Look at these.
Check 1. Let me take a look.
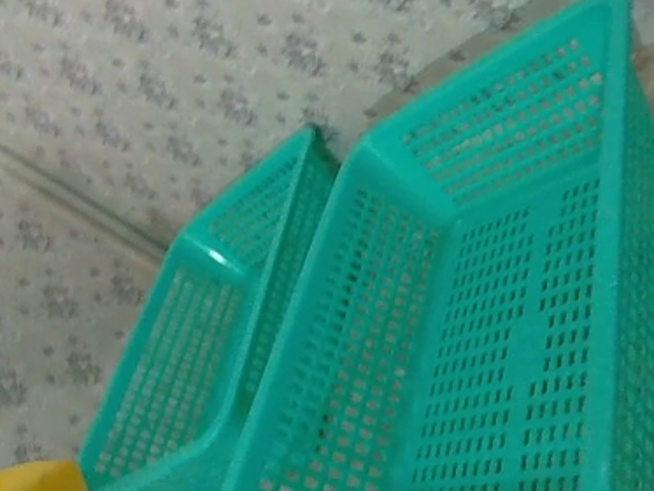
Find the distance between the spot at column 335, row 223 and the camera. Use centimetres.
52.0 cm
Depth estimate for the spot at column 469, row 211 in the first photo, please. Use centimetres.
55.4 cm
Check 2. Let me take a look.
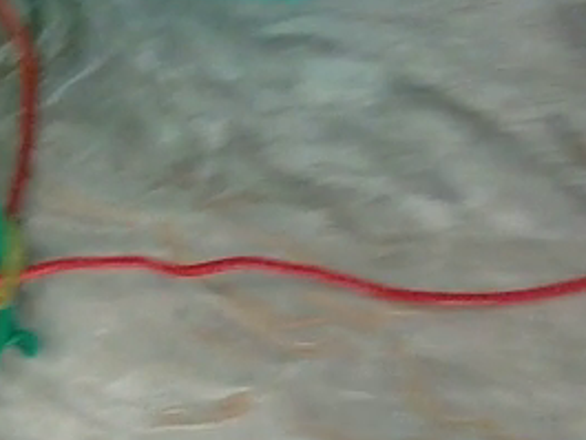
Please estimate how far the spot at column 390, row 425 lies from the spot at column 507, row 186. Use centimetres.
6.5 cm
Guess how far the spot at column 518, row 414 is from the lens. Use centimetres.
20.6 cm
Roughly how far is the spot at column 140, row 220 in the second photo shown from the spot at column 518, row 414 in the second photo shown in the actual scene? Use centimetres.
10.5 cm
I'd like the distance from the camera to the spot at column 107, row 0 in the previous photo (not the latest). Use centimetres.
65.0 cm
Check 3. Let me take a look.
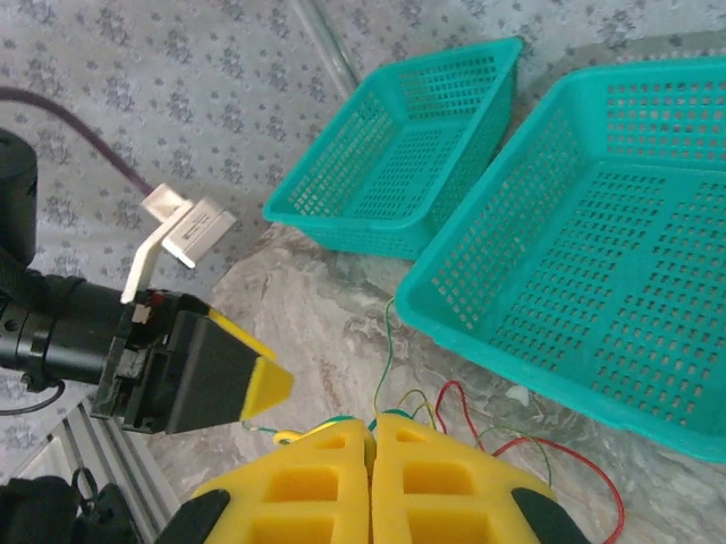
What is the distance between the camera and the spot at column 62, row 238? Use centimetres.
62.8 cm
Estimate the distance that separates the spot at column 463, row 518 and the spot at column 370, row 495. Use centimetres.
1.3 cm
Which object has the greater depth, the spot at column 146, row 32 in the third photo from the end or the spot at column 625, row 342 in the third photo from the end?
the spot at column 146, row 32 in the third photo from the end
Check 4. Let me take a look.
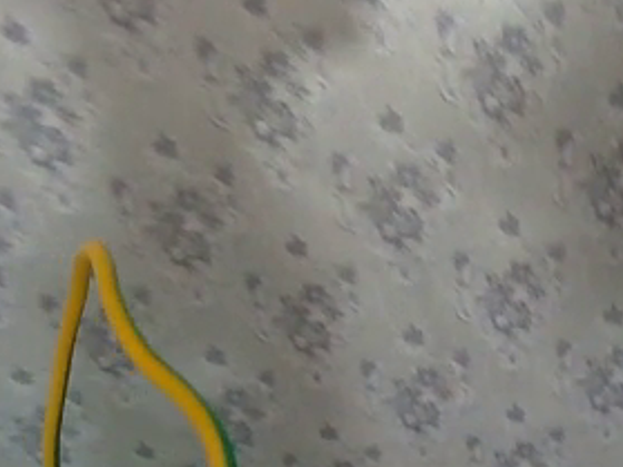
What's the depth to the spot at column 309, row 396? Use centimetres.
52.3 cm
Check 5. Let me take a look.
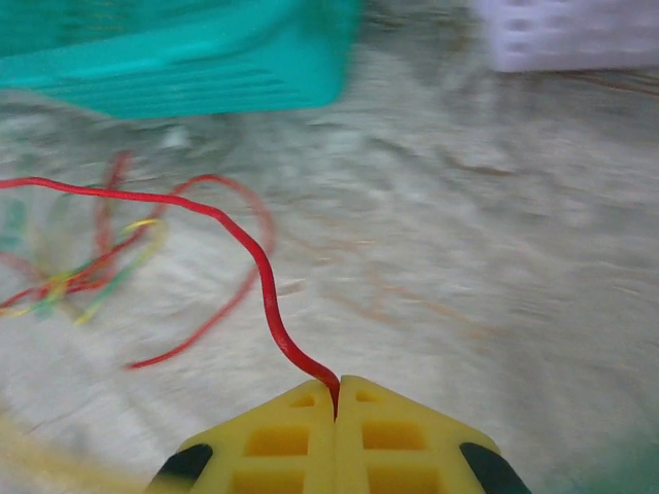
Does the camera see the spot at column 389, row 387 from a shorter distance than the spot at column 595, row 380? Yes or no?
no
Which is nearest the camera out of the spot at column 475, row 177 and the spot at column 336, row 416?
the spot at column 336, row 416
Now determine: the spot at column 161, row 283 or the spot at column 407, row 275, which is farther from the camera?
the spot at column 161, row 283
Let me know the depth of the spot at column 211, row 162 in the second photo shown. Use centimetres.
23.0 cm
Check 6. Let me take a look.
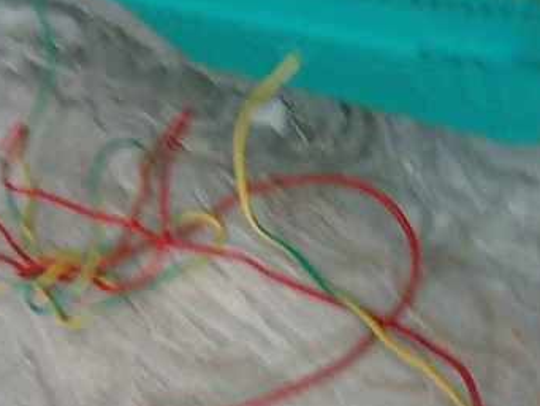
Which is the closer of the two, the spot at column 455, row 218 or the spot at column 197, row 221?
the spot at column 455, row 218
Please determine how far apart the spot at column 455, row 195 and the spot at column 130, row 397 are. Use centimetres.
16.6 cm
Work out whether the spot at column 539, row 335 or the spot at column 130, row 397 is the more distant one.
the spot at column 130, row 397
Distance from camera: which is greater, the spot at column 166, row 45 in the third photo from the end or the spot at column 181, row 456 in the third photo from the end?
the spot at column 181, row 456 in the third photo from the end
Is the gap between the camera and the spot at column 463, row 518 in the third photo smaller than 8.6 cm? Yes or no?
yes
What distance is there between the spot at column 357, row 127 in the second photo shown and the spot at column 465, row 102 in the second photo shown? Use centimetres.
2.8 cm
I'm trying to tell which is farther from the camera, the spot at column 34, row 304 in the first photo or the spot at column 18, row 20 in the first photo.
the spot at column 34, row 304 in the first photo
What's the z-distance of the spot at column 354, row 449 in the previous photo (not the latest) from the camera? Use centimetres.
6.2 cm
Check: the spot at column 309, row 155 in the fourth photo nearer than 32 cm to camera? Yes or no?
no
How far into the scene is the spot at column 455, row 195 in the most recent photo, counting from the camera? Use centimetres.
26.5 cm
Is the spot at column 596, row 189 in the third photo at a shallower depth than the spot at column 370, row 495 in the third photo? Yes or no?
no
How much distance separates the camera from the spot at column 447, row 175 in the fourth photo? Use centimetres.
45.6 cm
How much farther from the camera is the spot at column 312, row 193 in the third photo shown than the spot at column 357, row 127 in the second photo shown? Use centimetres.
42.1 cm
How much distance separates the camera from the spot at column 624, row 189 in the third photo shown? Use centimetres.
47.4 cm
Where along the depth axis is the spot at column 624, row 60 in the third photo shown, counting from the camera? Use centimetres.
52.3 cm
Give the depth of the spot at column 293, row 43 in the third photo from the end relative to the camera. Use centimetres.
43.1 cm
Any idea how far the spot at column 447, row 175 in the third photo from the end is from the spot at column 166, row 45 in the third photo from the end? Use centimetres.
15.4 cm
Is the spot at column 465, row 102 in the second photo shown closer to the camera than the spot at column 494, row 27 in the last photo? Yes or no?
no
